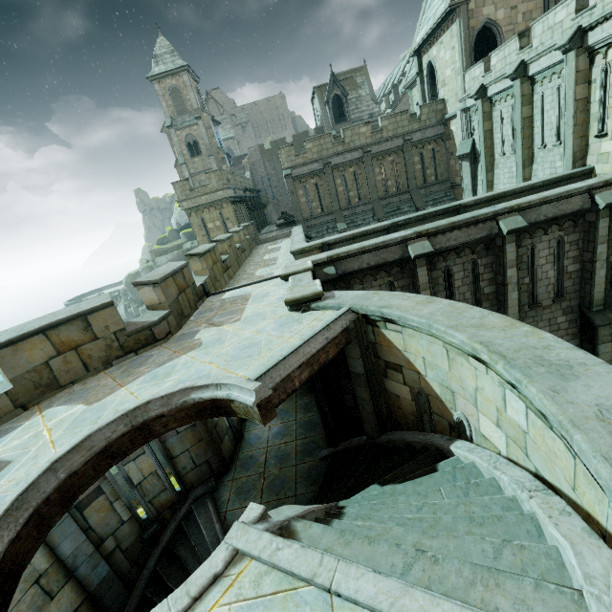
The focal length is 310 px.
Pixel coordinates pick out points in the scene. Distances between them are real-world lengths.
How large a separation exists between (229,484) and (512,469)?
7.53 m

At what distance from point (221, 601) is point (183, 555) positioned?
7.20 metres

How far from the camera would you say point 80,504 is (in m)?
6.76

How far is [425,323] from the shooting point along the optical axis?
489cm

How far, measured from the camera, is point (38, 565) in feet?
19.9

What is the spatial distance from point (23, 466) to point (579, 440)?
6.60m

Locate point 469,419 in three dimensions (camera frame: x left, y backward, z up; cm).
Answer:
(-264, -496, -184)

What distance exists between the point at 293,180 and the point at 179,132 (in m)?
28.0

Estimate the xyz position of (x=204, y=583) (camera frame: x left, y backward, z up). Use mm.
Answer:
(751, -2258, -2050)

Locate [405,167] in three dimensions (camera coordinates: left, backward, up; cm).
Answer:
(-802, -2455, 1108)

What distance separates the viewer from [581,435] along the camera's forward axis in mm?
2457

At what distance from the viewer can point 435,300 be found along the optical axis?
17.8 feet

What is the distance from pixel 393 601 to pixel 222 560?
1.30 metres

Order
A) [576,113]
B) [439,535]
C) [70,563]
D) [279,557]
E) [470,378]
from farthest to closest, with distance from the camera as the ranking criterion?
[576,113]
[70,563]
[470,378]
[439,535]
[279,557]

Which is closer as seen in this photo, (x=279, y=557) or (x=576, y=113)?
(x=279, y=557)

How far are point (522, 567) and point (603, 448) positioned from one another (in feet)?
3.56

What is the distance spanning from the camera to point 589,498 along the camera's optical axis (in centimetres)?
266

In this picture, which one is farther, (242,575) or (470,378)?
(470,378)

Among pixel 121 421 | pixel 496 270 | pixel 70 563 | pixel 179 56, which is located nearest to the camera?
pixel 121 421

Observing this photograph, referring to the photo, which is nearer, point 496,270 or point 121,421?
point 121,421

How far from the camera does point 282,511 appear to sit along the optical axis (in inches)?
115

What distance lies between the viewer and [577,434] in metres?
2.48

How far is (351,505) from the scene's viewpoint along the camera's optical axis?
3906 millimetres
